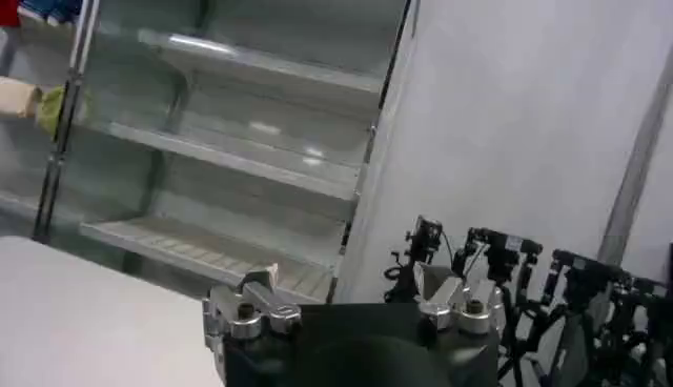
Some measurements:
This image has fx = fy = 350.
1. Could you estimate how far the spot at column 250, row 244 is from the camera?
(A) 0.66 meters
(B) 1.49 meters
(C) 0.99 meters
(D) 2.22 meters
B
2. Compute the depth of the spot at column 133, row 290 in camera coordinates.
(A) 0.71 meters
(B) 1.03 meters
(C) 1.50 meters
A
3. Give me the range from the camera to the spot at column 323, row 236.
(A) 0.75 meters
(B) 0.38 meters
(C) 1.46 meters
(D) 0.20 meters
C
